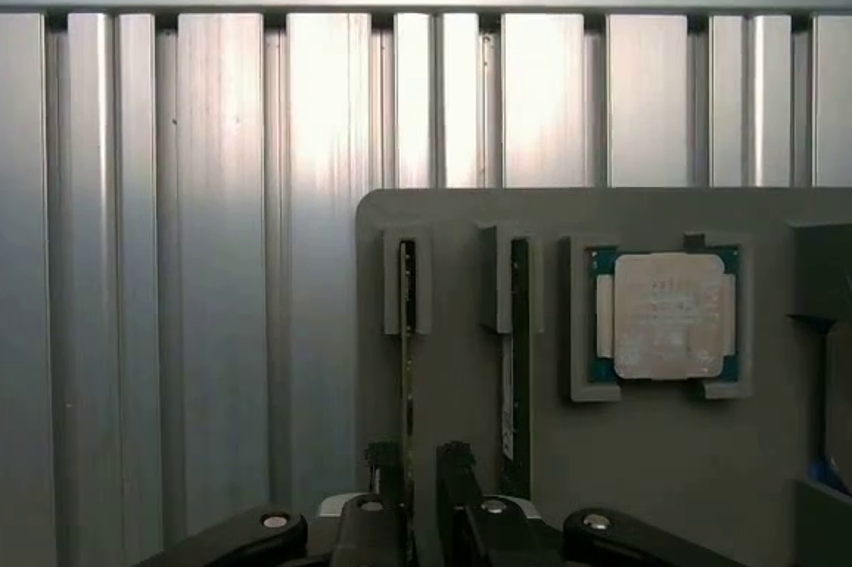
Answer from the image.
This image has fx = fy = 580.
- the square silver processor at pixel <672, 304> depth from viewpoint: 7.7 inches
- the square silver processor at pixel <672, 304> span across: 1.7 inches
